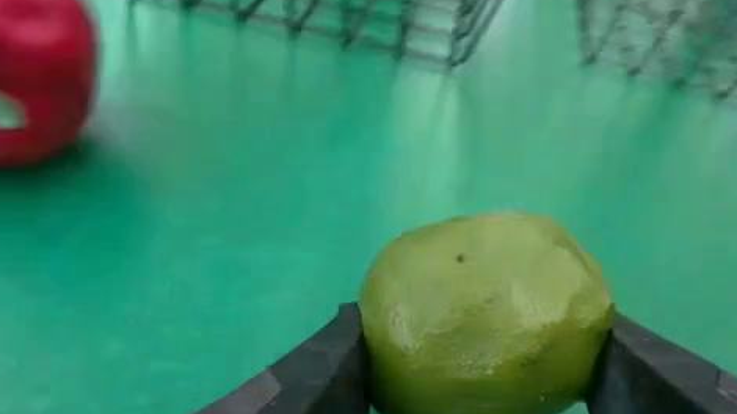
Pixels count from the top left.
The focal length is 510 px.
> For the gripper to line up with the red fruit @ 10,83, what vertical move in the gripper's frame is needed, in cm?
4.9 centimetres up
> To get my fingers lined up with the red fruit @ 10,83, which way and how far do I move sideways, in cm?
11.7 centimetres to the left
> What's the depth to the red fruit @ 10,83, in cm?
~12.7 centimetres
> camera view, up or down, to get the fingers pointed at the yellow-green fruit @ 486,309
Up
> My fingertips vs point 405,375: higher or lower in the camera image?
Higher
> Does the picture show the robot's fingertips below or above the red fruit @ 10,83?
Below
